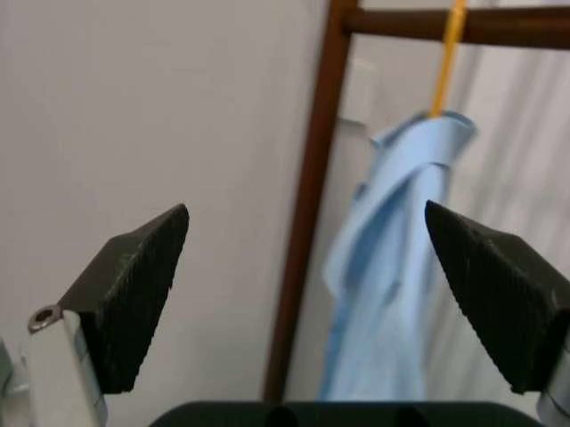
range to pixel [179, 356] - 0.626 meters.
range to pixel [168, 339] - 0.607 meters.
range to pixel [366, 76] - 0.668 meters.
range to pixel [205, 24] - 0.485 meters.
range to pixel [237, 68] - 0.520 meters.
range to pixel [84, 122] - 0.467 meters.
